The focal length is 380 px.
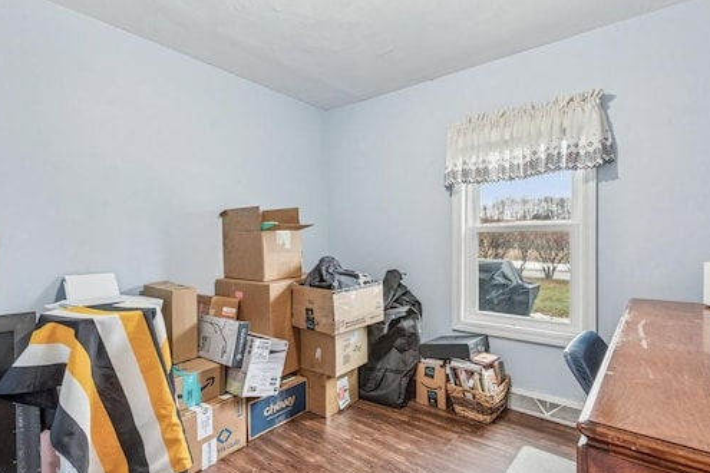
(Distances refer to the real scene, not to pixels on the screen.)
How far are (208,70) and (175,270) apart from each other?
1.42 metres

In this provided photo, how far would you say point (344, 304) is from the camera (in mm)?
2506

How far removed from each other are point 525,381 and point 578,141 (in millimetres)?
1607

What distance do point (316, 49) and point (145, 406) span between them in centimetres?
223

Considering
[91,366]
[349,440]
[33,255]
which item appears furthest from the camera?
[349,440]

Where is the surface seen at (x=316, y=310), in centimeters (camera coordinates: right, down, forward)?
(-26, 49, 250)

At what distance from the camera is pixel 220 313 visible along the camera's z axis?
251 centimetres

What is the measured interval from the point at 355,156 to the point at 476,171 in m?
1.19

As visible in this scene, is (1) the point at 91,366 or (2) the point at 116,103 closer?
(1) the point at 91,366

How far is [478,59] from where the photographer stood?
2676 millimetres

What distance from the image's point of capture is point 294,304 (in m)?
2.61

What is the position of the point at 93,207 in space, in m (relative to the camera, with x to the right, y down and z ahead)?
(-1.47, -0.16, 2.13)

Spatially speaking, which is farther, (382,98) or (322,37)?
(382,98)

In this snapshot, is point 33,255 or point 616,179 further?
point 616,179

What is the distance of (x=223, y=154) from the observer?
2798 millimetres

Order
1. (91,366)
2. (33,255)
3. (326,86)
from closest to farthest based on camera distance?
(91,366)
(33,255)
(326,86)

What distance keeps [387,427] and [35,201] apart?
237 cm

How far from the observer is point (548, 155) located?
240 cm

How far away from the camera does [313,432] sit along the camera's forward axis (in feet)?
7.77

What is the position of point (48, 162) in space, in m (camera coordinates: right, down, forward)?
(-1.59, -0.38, 1.96)

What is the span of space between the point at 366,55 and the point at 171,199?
1624 millimetres

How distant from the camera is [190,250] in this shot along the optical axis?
2597 millimetres

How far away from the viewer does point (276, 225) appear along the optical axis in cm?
258
